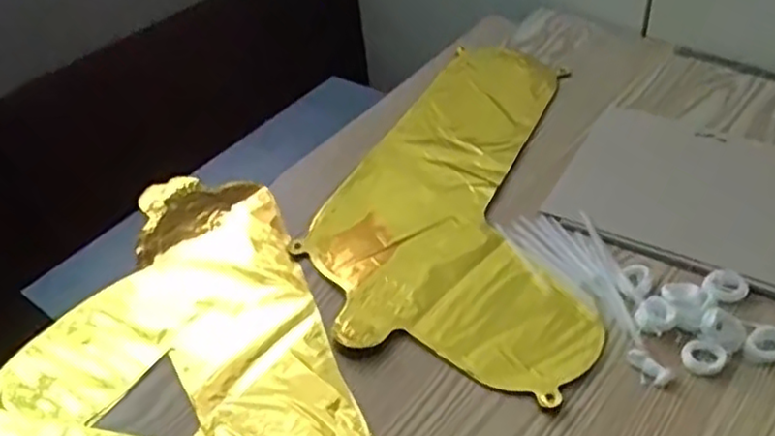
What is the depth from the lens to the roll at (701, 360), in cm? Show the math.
Edges: (680, 357), (727, 357)
Physical size parallel to the image plane: about 3.0 cm
Apparent size = 727 - 680 = 47 px
Focal length: about 690 px
Depth = focal length * physical size / apparent size = 690 * 3.0 / 47 = 44.0 cm
